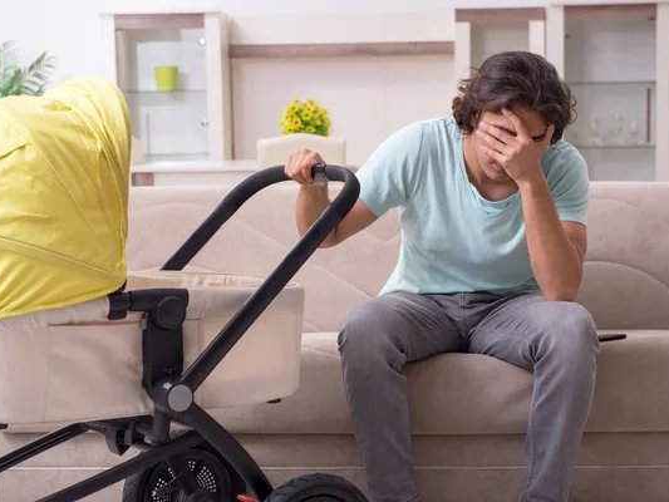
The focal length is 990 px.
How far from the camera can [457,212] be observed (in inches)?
71.8

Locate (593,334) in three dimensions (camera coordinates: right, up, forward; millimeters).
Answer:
(423, -137, 1622)

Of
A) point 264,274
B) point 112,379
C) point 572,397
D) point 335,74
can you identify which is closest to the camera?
point 112,379

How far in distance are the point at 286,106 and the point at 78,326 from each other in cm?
491

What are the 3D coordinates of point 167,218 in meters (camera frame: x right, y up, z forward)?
(-0.39, 0.08, 2.34)

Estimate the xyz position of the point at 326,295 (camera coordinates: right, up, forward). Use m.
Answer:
(-0.02, -0.10, 2.32)

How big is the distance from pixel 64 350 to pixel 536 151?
83cm

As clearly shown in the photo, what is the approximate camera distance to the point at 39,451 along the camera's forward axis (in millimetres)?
1509

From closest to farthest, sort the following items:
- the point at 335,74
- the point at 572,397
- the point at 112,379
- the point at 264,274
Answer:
the point at 112,379 < the point at 572,397 < the point at 264,274 < the point at 335,74

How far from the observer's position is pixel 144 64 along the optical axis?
19.3 feet

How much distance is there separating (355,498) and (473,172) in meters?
0.67

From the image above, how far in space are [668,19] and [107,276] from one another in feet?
16.7

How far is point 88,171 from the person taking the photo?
4.22ft

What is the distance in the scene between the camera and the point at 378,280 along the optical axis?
2329 mm

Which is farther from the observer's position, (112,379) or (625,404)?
(625,404)

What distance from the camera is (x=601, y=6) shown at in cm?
565

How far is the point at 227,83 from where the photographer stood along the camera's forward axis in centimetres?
601

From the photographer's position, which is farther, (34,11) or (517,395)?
(34,11)

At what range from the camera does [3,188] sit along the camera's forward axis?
122cm

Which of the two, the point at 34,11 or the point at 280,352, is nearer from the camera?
the point at 280,352

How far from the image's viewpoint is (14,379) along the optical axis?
1245mm

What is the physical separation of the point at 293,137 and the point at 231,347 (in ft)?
9.06

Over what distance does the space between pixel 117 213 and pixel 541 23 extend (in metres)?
4.81
